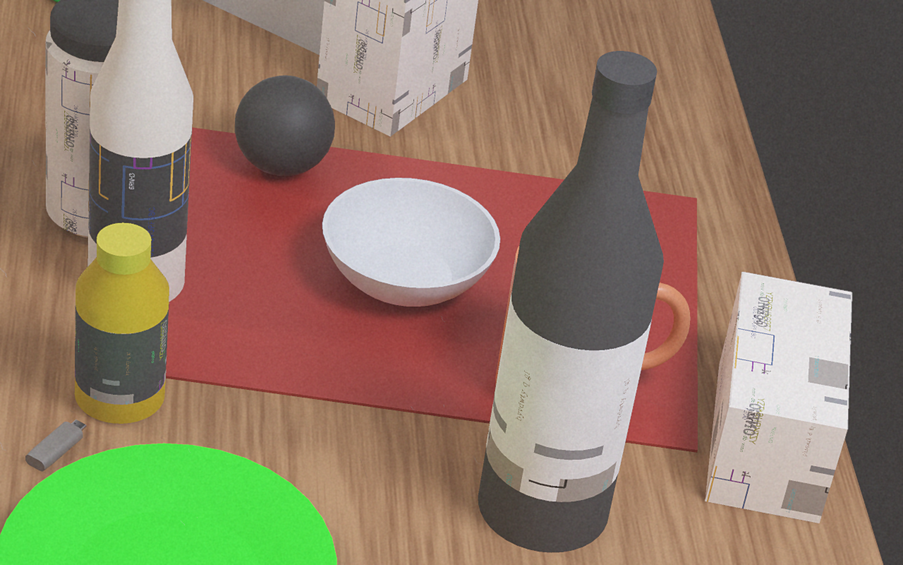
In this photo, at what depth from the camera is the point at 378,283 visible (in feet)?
4.537

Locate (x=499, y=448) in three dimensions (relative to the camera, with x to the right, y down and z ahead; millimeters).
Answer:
(27, 92, 1249)

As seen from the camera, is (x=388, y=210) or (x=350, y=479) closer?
(x=350, y=479)

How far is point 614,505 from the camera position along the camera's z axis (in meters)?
1.309

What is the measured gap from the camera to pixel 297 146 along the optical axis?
4.845 ft

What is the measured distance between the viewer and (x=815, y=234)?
2258 mm

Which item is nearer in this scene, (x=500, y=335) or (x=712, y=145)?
(x=500, y=335)

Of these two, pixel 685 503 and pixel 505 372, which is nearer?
pixel 505 372

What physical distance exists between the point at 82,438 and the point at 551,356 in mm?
293

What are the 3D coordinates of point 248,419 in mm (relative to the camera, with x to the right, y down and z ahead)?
(-119, 80, 1331)

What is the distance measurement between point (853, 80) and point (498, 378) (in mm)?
1008

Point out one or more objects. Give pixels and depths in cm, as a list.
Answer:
- ball (284,126): 147.1 cm
- box (781,398): 128.2 cm

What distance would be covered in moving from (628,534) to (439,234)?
270 millimetres

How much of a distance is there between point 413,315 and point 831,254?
876mm

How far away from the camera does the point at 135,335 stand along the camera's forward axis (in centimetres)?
127.3

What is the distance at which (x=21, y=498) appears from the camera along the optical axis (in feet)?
4.133

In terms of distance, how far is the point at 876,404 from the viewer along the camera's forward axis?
204.6 cm

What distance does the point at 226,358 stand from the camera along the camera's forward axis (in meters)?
1.367
